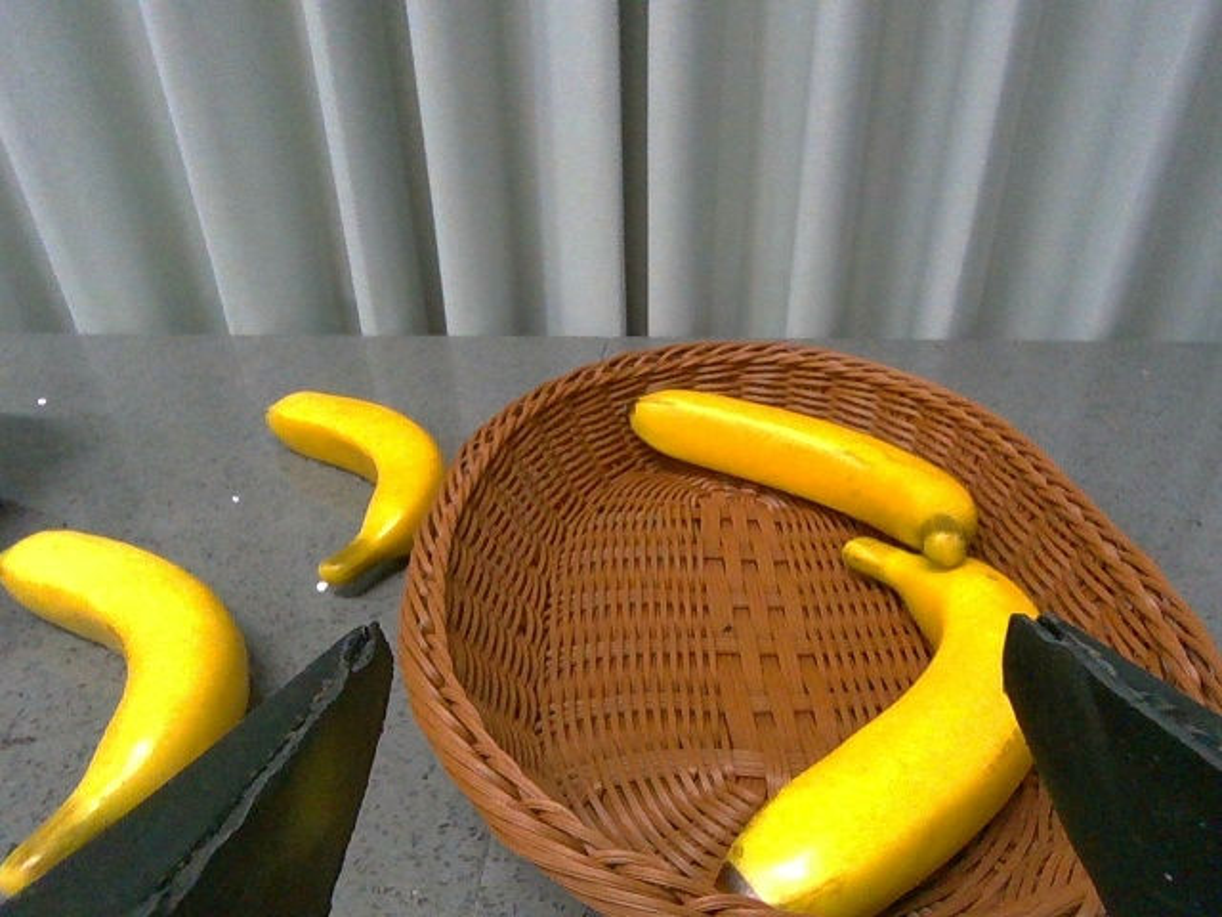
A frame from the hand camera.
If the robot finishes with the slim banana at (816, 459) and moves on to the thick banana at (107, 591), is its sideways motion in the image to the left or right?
left
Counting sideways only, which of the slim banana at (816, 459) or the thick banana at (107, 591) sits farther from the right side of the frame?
the thick banana
